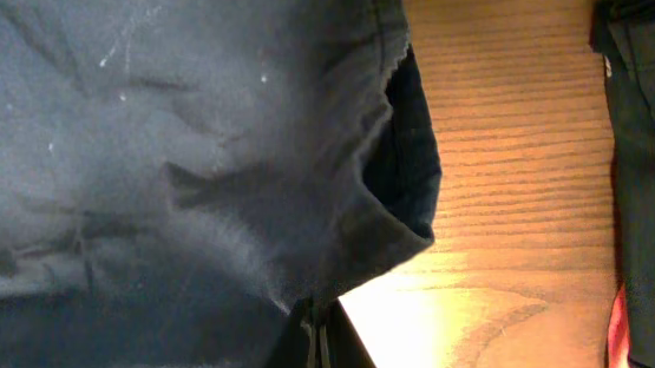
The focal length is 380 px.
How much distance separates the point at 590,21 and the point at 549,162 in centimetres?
6.2

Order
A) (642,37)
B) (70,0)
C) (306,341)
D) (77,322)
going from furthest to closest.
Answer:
(77,322), (70,0), (642,37), (306,341)

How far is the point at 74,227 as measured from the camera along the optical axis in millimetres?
188

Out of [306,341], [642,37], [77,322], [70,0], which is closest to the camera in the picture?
[306,341]

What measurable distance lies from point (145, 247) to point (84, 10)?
0.11 metres

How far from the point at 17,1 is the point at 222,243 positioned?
0.456 ft

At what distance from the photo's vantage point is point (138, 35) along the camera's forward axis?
166 millimetres

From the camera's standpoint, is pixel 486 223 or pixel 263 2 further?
pixel 486 223

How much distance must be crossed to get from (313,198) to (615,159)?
0.462 ft

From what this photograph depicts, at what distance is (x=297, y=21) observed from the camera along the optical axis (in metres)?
0.17

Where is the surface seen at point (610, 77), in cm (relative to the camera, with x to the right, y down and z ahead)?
(12.2, -4.6, 16.8)

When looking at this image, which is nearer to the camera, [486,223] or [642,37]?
[642,37]

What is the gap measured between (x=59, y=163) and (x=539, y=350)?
0.864ft

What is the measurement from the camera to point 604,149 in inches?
7.09

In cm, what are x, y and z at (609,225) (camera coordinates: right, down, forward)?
(13.7, 2.0, 18.9)

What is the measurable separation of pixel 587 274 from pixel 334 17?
0.18 meters

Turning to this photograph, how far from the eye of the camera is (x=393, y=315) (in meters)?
0.20

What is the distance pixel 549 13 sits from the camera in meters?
0.17

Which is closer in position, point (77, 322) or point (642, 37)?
point (642, 37)

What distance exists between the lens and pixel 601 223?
0.19 metres

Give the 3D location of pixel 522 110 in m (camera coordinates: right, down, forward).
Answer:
(0.088, -0.033, 0.176)

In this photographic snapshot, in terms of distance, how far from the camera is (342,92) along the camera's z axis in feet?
0.56

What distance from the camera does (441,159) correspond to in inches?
7.09
